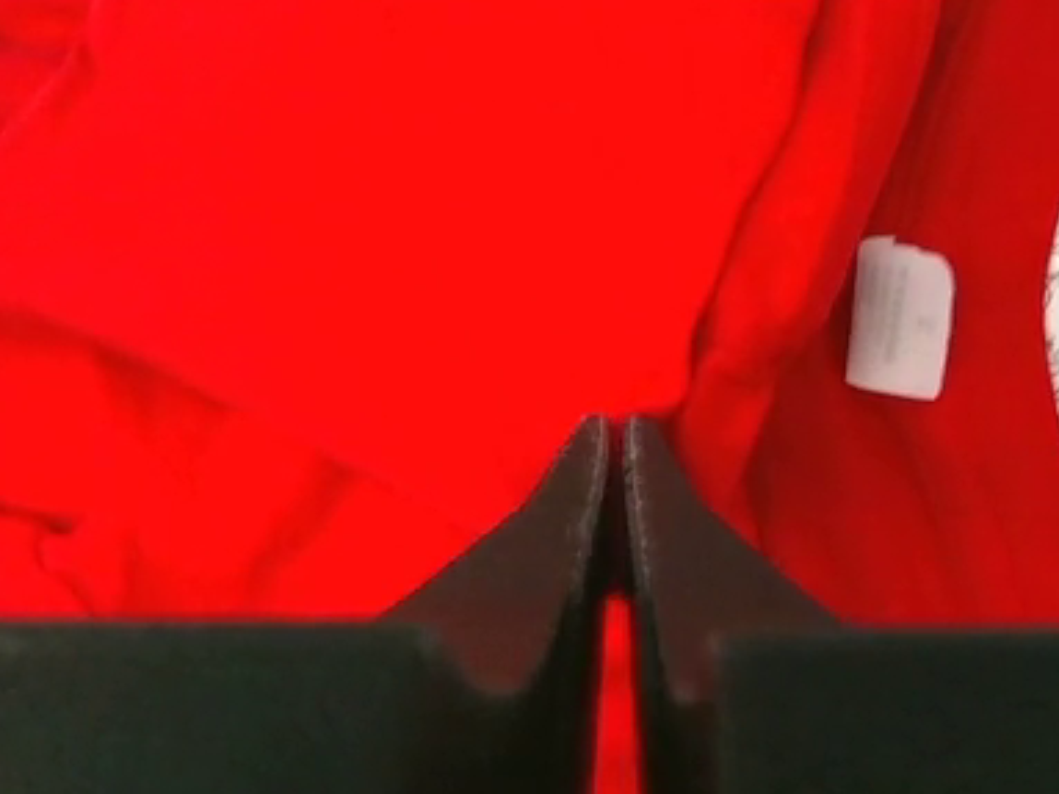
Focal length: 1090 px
What would you say the width of the white neck label is? (in mm) A rough figure will do.
17

I'd like the real length of the white neck label, please. (in mm) A rough figure will do.
27

What's the camera depth reading for the white neck label? (in mm) A rough figure will do.
192

